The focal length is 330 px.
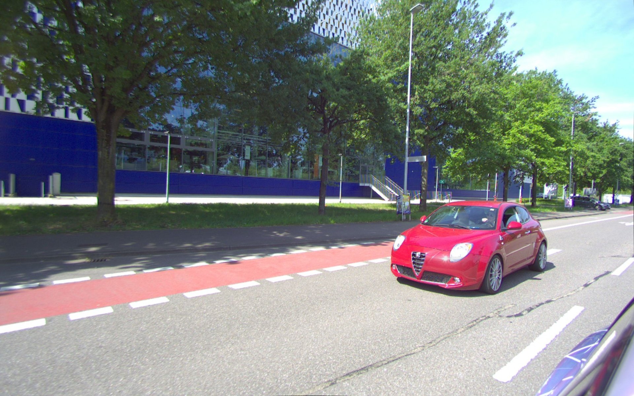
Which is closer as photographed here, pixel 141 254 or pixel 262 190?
pixel 141 254

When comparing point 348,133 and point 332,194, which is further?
point 332,194

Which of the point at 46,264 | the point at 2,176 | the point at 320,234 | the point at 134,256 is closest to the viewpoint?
the point at 46,264

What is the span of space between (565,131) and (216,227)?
39468mm

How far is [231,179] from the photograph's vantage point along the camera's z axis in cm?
2938

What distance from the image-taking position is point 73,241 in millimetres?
8581

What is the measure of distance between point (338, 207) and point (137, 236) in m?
15.4

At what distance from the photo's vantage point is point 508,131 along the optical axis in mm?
30734

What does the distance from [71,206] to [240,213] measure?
7579mm

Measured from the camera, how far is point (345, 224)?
13.7 metres

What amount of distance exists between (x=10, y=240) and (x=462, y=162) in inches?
1347

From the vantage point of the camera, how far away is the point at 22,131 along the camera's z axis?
20330 mm

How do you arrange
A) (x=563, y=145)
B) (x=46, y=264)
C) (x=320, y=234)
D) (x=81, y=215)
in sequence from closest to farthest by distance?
(x=46, y=264) < (x=320, y=234) < (x=81, y=215) < (x=563, y=145)

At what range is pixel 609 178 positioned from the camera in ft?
194

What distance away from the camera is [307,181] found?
3492 cm

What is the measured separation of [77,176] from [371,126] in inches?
778

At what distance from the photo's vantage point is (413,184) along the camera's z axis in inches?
1867

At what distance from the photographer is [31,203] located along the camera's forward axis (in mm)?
15644

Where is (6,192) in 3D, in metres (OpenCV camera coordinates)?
(-18.67, -0.10, 19.99)

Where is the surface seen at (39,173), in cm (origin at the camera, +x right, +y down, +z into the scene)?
(-1746, -127, 2092)

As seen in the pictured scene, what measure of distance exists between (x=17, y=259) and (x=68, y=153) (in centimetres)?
1848

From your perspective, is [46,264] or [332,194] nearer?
[46,264]

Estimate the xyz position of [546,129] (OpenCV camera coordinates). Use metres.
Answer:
(24.12, -6.46, 33.85)
